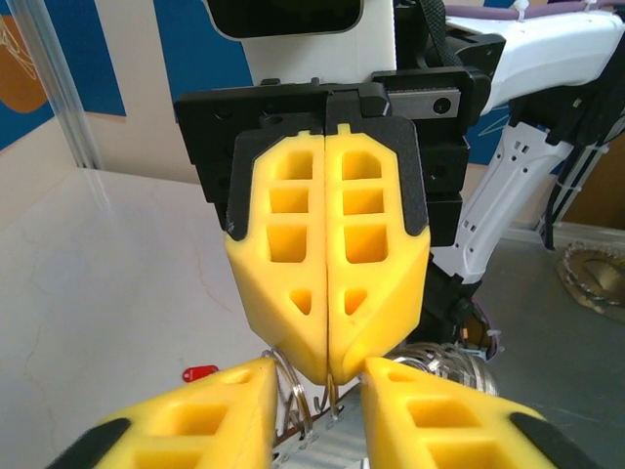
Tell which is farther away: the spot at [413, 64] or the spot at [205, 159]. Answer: The spot at [413, 64] is further.
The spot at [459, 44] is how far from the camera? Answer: Approximately 0.233 metres.
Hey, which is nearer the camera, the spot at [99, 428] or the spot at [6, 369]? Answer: The spot at [99, 428] is nearer.
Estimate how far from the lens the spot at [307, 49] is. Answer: It's about 0.129 metres away.
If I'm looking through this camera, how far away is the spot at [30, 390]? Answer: The depth is 0.502 metres.
